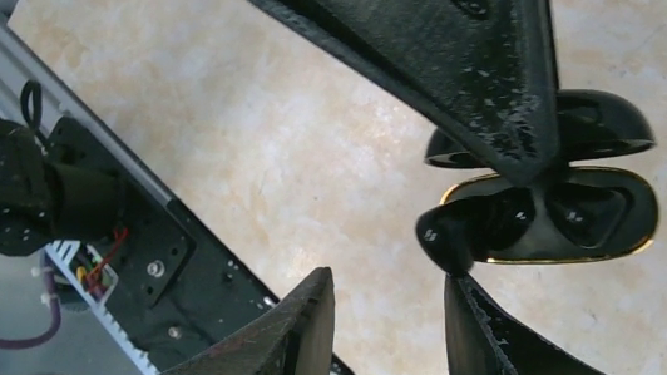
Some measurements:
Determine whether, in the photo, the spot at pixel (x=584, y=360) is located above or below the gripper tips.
The spot at pixel (x=584, y=360) appears below the gripper tips in the photo.
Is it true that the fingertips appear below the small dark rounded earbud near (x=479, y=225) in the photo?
Yes.
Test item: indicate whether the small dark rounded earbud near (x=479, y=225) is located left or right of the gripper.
The small dark rounded earbud near (x=479, y=225)? right.
